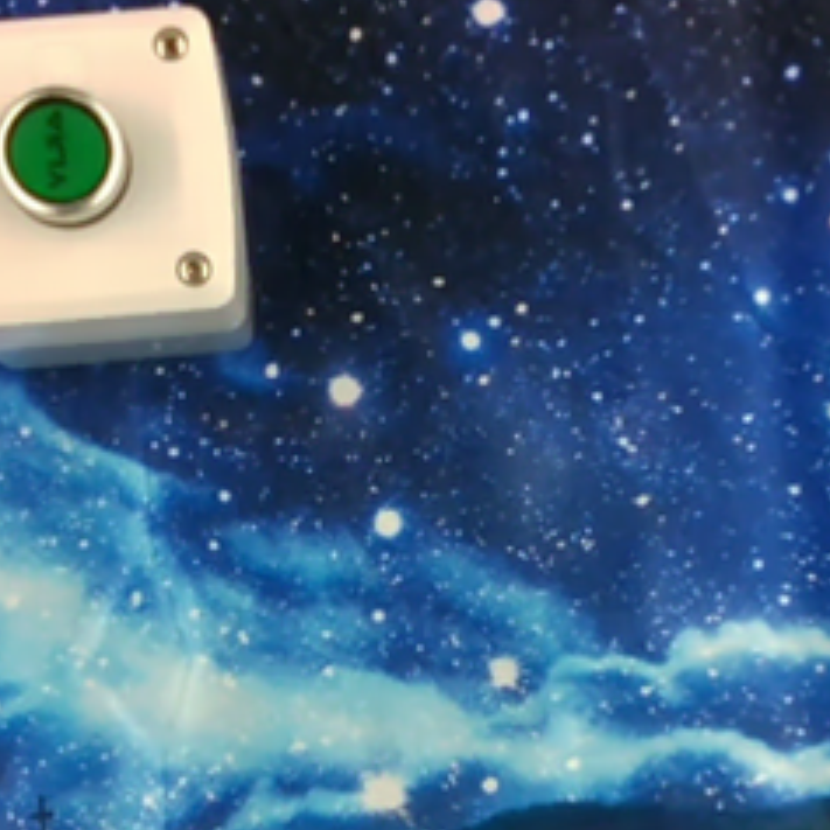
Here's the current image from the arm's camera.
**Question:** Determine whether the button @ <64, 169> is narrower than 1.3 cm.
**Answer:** No

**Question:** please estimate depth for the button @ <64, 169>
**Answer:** 35.6 cm

